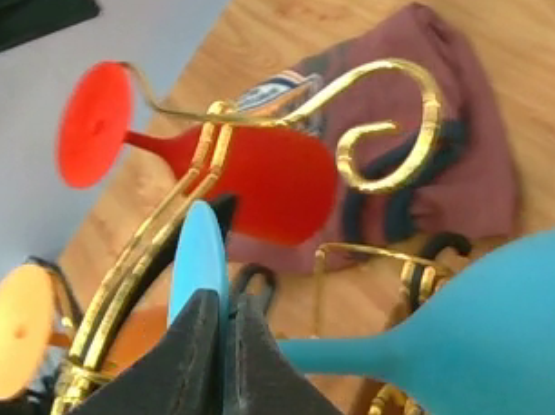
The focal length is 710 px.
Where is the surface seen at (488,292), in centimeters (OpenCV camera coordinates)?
(5.5, 2.2, 18.5)

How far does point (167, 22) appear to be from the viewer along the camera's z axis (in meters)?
0.912

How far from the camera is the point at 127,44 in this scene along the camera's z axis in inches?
35.35

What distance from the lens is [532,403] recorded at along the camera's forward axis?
17.0 centimetres

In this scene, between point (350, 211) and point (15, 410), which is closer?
point (350, 211)

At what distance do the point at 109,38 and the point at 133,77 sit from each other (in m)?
0.532

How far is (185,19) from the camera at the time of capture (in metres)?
0.922

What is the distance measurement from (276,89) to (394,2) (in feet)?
0.458

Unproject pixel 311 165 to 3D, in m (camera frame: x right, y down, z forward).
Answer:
(0.021, -0.027, 0.457)

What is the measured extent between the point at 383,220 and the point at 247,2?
1.319 feet

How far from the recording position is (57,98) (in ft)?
2.899

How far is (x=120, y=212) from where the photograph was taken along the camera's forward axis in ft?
2.829

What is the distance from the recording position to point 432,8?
641 mm

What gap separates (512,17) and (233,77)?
13.04 inches

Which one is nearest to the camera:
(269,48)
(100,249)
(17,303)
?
(17,303)

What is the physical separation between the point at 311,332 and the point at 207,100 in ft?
1.120

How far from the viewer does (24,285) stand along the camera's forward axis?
1.276 ft

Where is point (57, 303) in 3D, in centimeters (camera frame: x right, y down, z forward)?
(-11.5, 5.0, 36.5)

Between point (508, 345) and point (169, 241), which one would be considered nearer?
point (508, 345)

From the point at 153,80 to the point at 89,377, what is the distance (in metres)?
0.700

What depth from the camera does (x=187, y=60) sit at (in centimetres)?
95.5

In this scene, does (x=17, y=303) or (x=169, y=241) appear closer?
(x=169, y=241)

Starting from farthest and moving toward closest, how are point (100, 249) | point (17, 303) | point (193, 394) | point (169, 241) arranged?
point (100, 249) → point (17, 303) → point (169, 241) → point (193, 394)
